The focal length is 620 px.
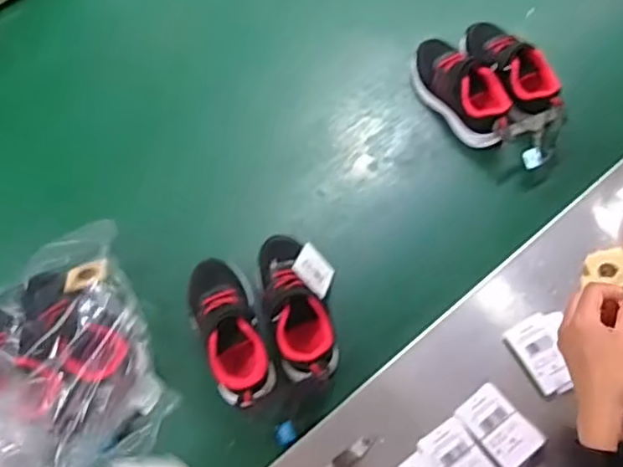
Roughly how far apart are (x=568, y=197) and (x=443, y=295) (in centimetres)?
20.3

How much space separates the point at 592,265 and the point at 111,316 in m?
0.548

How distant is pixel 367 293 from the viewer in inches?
29.19

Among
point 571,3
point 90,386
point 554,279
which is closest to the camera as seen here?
point 90,386

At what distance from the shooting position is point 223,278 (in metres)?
0.736

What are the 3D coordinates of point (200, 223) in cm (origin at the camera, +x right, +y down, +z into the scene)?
(-14.4, -1.4, 80.5)

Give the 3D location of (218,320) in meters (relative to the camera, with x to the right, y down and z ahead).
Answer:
(-0.100, 0.095, 0.672)

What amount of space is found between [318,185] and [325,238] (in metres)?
0.076

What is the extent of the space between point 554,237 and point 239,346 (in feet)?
1.286

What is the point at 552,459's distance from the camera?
63.8cm

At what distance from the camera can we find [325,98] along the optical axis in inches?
34.19

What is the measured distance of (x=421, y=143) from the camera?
833 mm

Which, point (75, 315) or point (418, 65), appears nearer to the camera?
point (75, 315)

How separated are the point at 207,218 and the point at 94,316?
0.203 metres

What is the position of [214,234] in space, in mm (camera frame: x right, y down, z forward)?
(-124, 2, 799)

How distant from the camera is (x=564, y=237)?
0.739m

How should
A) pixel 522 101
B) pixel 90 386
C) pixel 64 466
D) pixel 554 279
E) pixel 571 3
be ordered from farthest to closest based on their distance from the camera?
pixel 571 3 > pixel 522 101 > pixel 554 279 > pixel 90 386 > pixel 64 466

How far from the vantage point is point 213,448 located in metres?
0.692

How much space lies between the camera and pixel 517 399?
26.59 inches

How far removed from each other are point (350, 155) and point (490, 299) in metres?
0.264

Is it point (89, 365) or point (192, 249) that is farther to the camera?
point (192, 249)

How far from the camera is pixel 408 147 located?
2.726 feet

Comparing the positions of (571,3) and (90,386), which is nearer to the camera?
(90,386)
